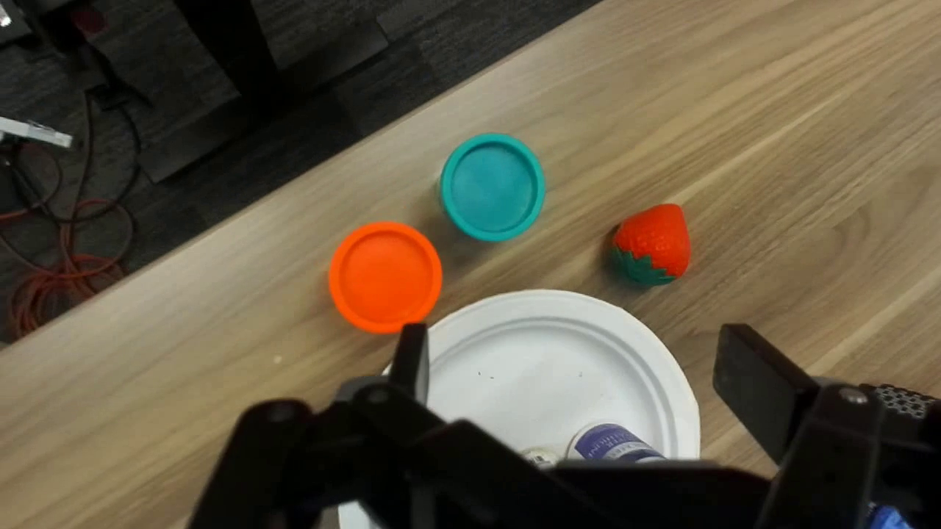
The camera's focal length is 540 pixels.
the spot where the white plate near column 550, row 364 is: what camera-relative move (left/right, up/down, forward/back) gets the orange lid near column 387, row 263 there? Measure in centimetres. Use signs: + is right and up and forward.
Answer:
[8.7, -6.1, 7.8]
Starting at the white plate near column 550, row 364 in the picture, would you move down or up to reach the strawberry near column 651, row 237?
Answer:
up
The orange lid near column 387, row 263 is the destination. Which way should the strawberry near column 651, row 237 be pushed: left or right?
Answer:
left
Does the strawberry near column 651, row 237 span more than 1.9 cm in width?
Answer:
yes
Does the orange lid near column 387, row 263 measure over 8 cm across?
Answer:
no
